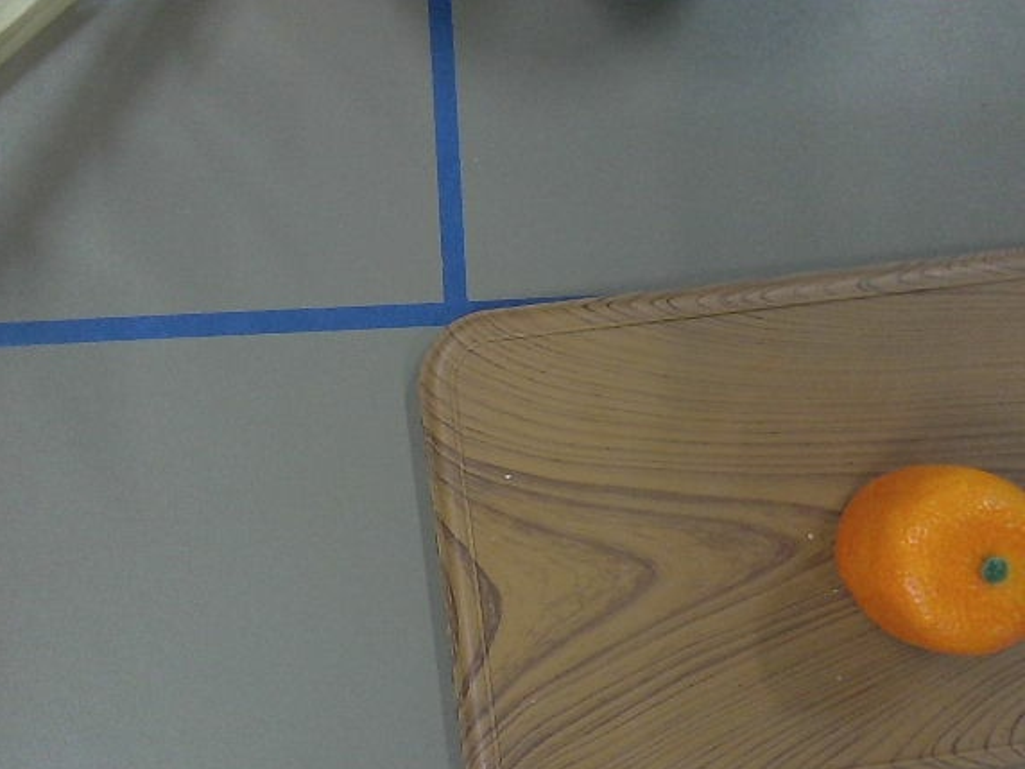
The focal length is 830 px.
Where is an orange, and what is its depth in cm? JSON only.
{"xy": [936, 556], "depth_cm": 30.2}
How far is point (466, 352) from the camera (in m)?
0.344
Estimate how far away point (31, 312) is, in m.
0.352
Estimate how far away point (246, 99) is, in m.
0.358
